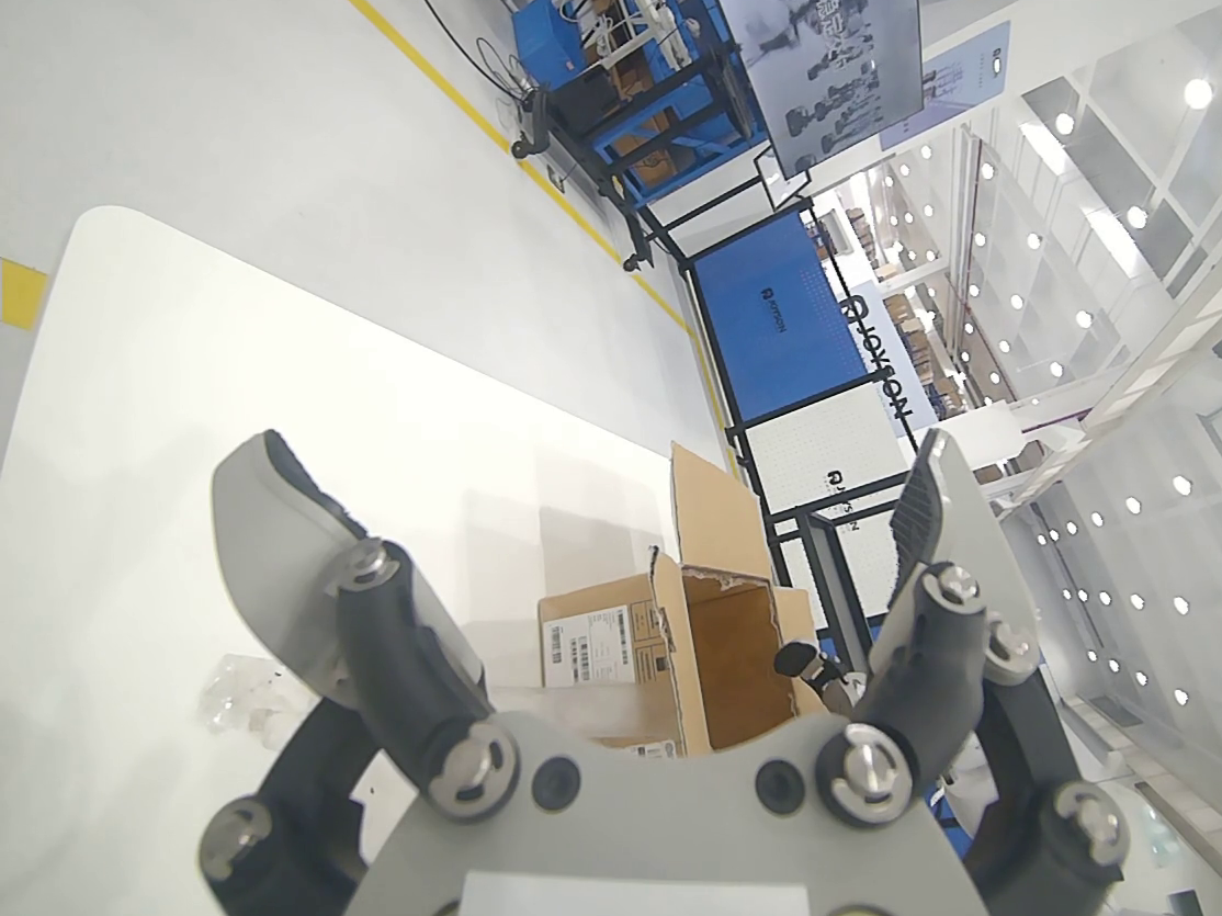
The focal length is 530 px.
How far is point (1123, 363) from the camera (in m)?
4.746
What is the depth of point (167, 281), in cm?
33.1
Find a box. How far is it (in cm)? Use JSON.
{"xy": [694, 704], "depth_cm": 42.1}
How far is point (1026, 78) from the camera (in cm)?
339.2
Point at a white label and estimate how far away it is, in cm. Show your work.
Position in the image: (587, 647)
Edge pixels: (584, 614), (590, 682)
Span in the image = √((590 − 584)² + (682 − 614)²) = 68 px
Real span ≈ 5.8 cm
Distance = focal length × real span / span in the image = 530 × 5.8 / 68 = 45.2 cm
